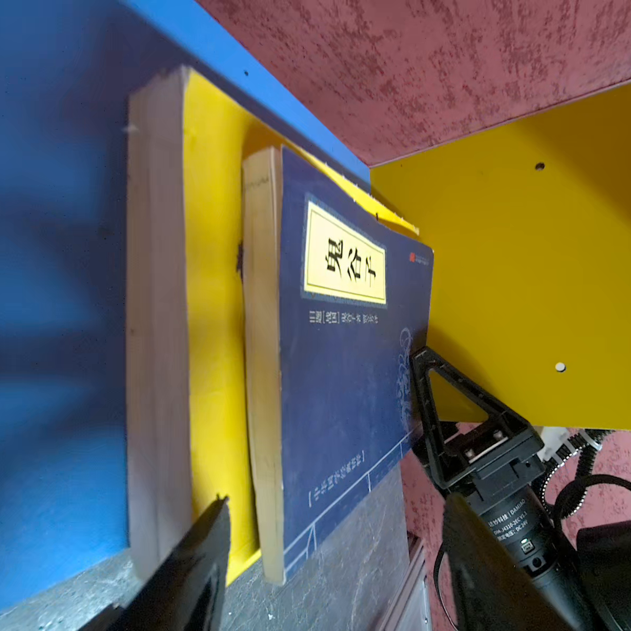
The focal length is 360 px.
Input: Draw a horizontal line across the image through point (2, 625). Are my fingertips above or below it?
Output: The fingertips appear above point (2, 625) in the image.
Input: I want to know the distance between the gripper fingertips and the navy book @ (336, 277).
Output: Distance is 8.2cm.
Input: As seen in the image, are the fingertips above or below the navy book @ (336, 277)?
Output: The fingertips appear below the navy book @ (336, 277) in the image.
